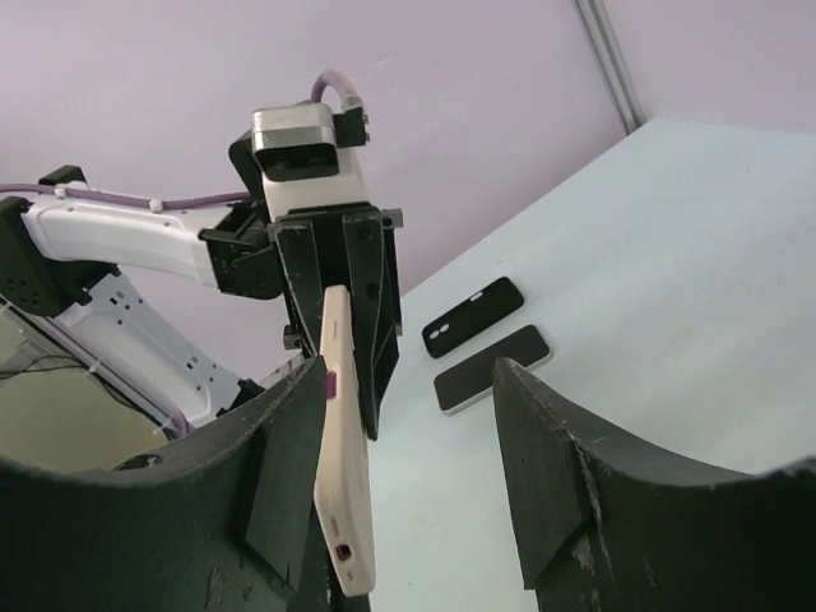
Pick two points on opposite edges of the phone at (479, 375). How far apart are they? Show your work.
True size ~ 14.5 cm
Edge pixels: (438, 399), (543, 339)
Size in the image = sqrt((543 - 438)**2 + (399 - 339)**2) = 121 px
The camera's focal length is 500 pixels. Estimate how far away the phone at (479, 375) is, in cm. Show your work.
Distance = focal length * true size / size in the image = 500 * 14.5 / 121 = 59.9 cm
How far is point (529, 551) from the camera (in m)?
0.105
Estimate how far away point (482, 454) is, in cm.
51.5
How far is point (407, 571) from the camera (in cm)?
46.0
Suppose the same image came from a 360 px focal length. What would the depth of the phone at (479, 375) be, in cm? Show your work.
Distance = focal length * true size / size in the image = 360 * 14.5 / 121 = 43.1 cm
